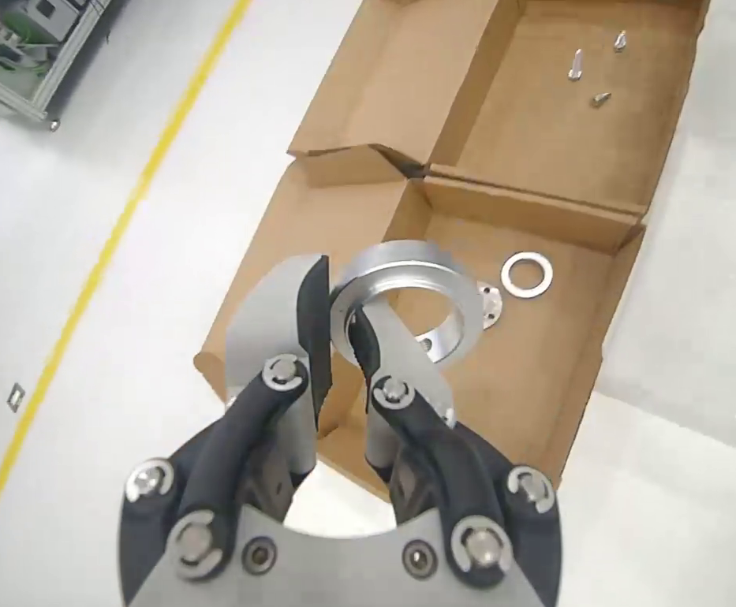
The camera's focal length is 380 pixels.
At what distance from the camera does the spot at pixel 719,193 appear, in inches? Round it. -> Approximately 15 in.
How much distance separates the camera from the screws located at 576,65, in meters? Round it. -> The screws located at 576,65 sits about 0.45 m away.
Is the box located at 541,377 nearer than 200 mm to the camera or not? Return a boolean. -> false
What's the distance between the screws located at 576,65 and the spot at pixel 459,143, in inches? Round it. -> Just about 6 in.
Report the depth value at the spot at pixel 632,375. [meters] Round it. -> The depth is 0.37 m.
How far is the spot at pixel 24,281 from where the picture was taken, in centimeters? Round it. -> Approximately 187 cm.
